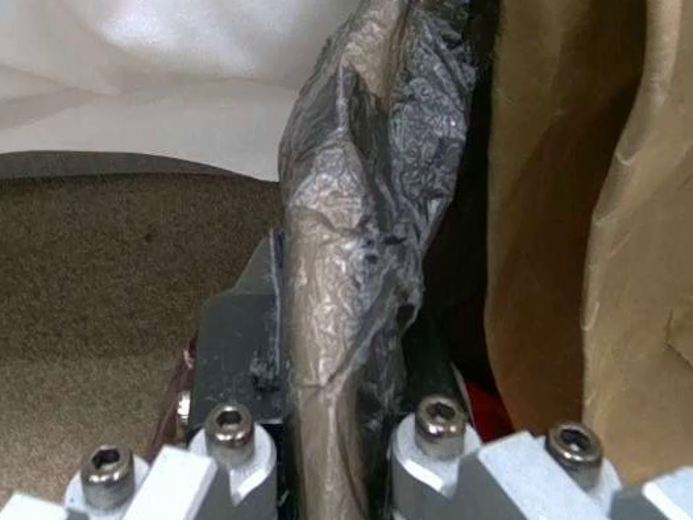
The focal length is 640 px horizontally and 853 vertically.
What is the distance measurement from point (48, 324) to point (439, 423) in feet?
1.531

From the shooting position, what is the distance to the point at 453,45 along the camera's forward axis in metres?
0.130

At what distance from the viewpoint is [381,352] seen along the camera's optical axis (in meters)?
0.109

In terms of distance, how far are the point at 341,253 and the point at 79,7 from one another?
0.445ft

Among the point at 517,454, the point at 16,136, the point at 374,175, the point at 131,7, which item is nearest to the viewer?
the point at 517,454

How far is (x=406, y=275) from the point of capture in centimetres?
11.4

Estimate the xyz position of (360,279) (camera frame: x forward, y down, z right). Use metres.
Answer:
(0.110, 0.002, 0.002)

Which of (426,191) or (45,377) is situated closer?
(426,191)

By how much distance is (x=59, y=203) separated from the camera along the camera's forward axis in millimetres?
538

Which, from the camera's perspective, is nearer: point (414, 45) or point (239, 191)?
point (414, 45)

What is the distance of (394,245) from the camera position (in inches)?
4.53

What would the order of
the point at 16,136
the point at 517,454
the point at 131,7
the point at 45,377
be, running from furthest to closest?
the point at 45,377, the point at 16,136, the point at 131,7, the point at 517,454

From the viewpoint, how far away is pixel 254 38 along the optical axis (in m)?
0.202

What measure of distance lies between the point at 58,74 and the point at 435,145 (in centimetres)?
16.2

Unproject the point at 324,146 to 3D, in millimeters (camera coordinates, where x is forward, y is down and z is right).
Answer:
(118, -16, -4)

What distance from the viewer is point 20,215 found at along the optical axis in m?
0.531

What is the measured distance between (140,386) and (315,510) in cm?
40.8

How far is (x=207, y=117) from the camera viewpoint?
0.812 ft

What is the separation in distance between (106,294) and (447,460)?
458 mm

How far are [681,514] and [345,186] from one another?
0.060 metres

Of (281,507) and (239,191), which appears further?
(239,191)

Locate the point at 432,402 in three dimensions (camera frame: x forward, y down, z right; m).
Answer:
(0.106, 0.017, 0.013)

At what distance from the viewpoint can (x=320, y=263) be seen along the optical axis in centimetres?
11.0
